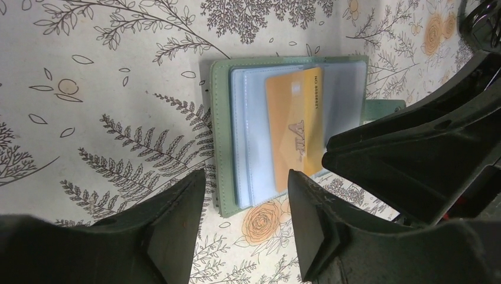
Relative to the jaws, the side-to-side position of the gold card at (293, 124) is 33 millimetres right.
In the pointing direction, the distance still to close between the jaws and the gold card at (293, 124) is 49 millimetres.
